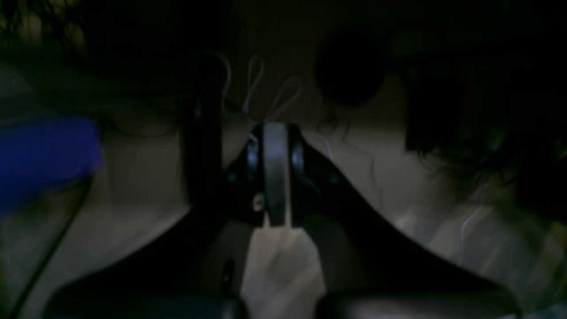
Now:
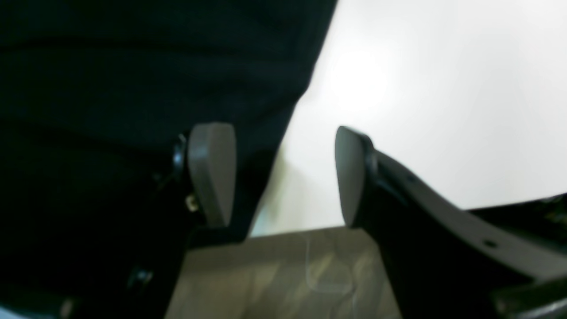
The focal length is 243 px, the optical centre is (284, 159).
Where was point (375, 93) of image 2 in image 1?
out of view
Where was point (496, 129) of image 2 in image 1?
out of view
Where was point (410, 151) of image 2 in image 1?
out of view
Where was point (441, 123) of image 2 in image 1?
out of view
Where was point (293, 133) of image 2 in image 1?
out of view
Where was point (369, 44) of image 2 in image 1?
out of view
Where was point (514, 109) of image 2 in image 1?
out of view
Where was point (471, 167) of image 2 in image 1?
out of view
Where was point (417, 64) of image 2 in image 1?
out of view
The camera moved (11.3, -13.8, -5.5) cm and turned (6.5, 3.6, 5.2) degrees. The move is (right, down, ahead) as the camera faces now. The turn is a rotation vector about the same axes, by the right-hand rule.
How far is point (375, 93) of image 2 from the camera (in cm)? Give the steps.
Same point in image 1: out of view, so can't triangulate
Estimated depth ≈ 14.8 cm
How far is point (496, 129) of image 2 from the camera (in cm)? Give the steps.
Same point in image 1: out of view, so can't triangulate
Estimated depth ≈ 16.8 cm
